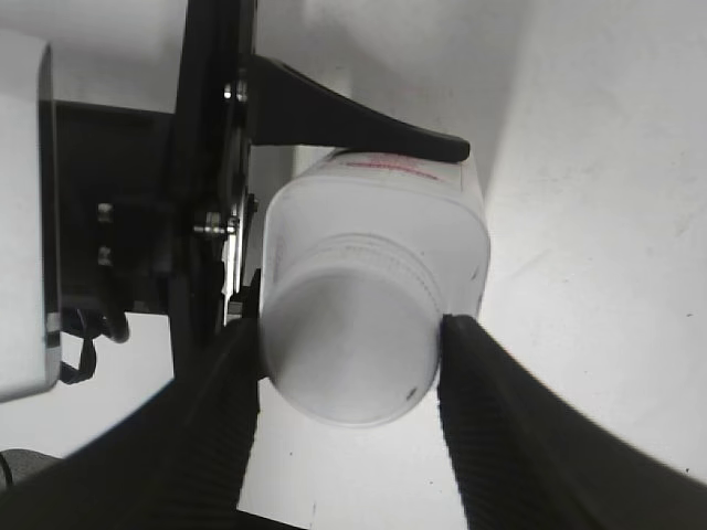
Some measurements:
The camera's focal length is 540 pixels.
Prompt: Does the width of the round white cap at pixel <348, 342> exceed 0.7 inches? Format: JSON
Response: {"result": true}

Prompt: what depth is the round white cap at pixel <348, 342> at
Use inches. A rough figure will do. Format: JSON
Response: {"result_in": 5}

